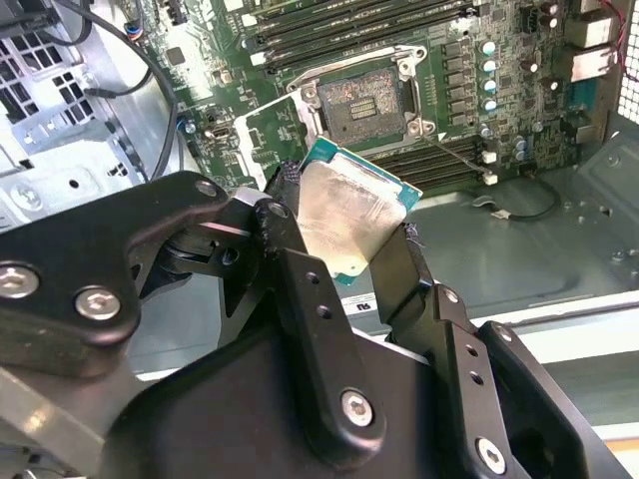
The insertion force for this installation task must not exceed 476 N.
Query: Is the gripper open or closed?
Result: Closed on an object
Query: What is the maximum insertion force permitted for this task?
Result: 476 N
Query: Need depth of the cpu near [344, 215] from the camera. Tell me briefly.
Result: That's 14.6 cm.
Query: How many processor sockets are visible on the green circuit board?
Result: There is one processor socket visible.
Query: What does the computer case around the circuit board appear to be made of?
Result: The computer case appears to be made of metal.
